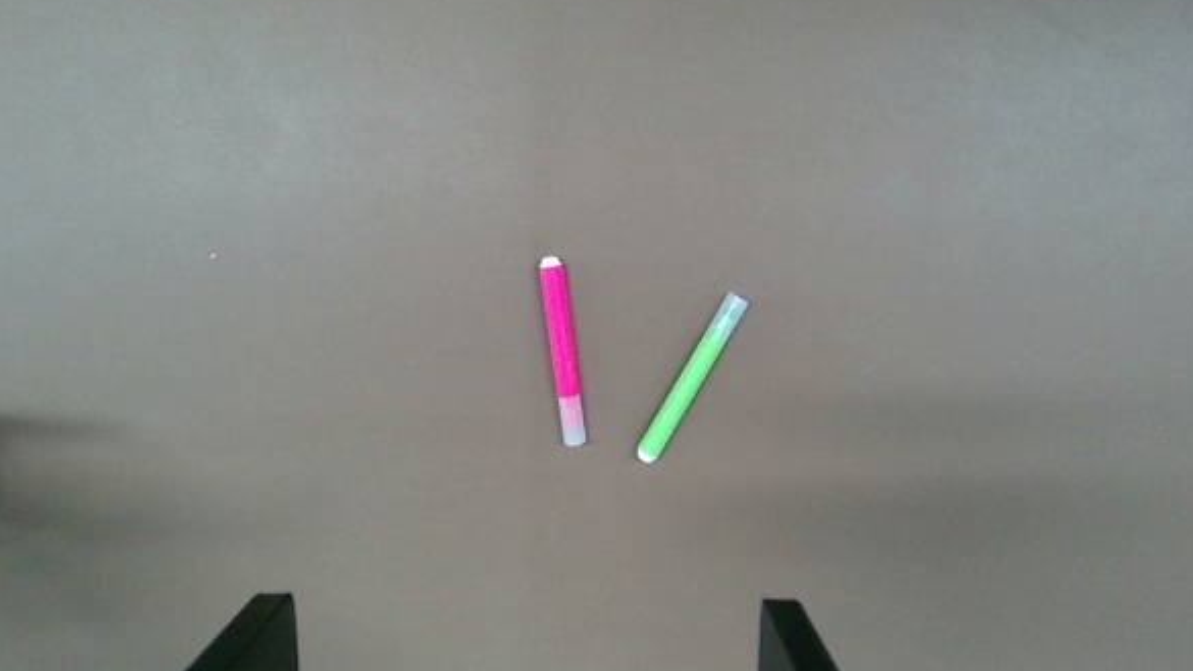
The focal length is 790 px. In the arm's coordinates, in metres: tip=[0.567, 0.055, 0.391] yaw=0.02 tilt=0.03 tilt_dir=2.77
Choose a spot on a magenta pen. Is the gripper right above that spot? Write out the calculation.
Magenta pen: pixel (563, 353)
Going straight down, the gripper lands at: (584, 358)
Error right in the picture ≈ -0.015 m
Error up in the picture ≈ 0.004 m
Picture right, in the arm's axes = (cos(yaw), sin(yaw)) = (cos(0.02), sin(0.02)) = (1.000, 0.020)
Picture up, in the arm's axes = (-sin(yaw), cos(yaw)) = (-0.020, 1.000)
Move = error right × picture right + error up × picture up = -0.015 × (1.000, 0.020) + 0.004 × (-0.020, 1.000) = (-0.015, 0.004) m
Goal = tip + move = (0.567, 0.055) + (-0.015, 0.004) = (0.552, 0.059) m
Length of the move = √((-0.015)² + 0.004²) = 0.016 m
Lined up (within 0.02 m)? 0.016 < 0.02, so yes
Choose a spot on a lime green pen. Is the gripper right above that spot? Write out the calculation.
Lime green pen: pixel (694, 376)
Going straight down, the gripper lands at: (584, 358)
Error right in the picture ≈ 0.076 m
Error up in the picture ≈ -0.013 m
Picture right, in the arm's axes = (cos(yaw), sin(yaw)) = (cos(0.02), sin(0.02)) = (1.000, 0.020)
Picture up, in the arm's axes = (-sin(yaw), cos(yaw)) = (-0.020, 1.000)
Move = error right × picture right + error up × picture up = 0.076 × (1.000, 0.020) + (-0.013) × (-0.020, 1.000) = (0.076, -0.011) m
Goal = tip + move = (0.567, 0.055) + (0.076, -0.011) = (0.643, 0.044) m
Length of the move = √(0.076² + (-0.011)²) = 0.077 m
Lined up (within 0.02 m)? 0.077 ≥ 0.02, so no
